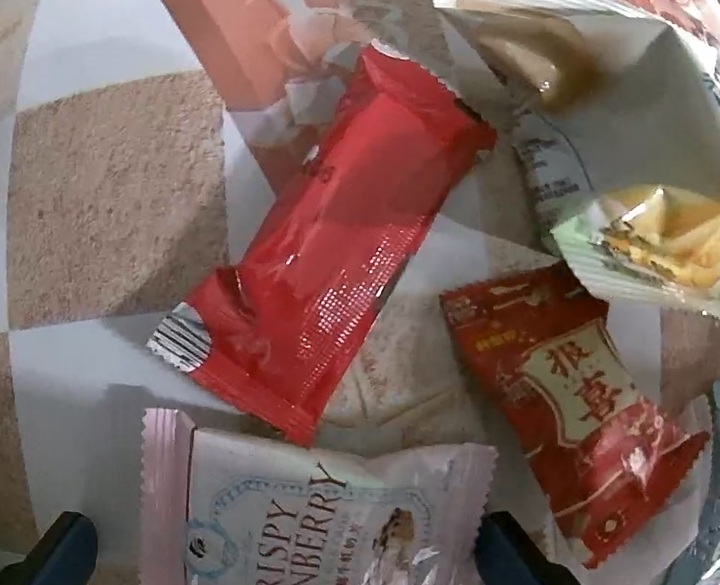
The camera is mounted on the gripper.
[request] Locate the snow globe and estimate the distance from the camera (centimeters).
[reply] Can't see any snow globe.
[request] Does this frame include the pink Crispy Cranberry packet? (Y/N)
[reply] Y.
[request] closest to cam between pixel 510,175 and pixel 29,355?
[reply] Pixel 29,355.
